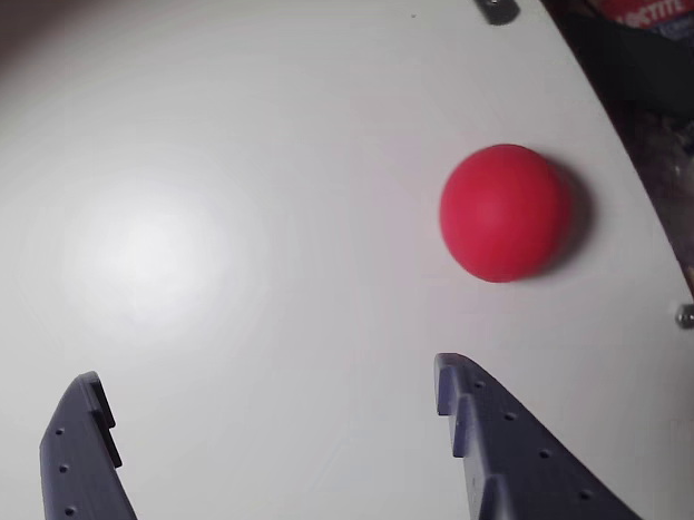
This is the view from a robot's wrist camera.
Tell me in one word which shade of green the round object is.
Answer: Red
What is the depth separation between the red ball near x=505, y=213 and pixel x=61, y=31, the farther of the two? Reply in plain English.
Answer: About 9.3 centimetres.
What is the Euclidean distance between pixel x=140, y=386 and the red ball near x=505, y=213? Reply in plain English.
Answer: That's roughly 20.6 centimetres.
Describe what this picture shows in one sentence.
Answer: A red ball rests on a smooth white surface, with the two dark gripper fingers reaching in from the bottom of the view.
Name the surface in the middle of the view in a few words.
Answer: A smooth, shiny white board
